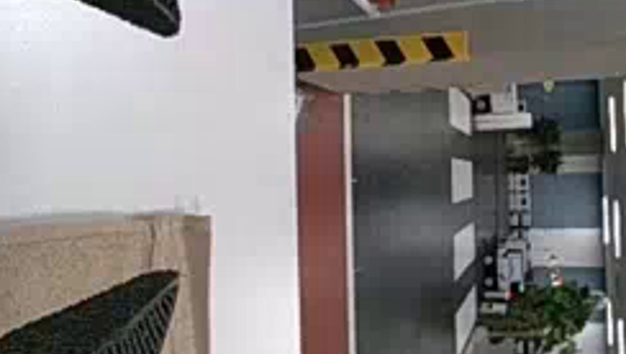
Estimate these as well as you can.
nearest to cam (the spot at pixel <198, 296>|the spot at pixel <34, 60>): the spot at pixel <34, 60>
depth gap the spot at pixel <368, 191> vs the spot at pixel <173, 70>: 314 cm
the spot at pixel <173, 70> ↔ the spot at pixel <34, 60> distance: 11 cm
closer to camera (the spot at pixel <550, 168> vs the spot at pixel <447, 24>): the spot at pixel <447, 24>
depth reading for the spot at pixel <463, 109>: 771 cm
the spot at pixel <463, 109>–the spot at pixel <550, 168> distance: 541 cm
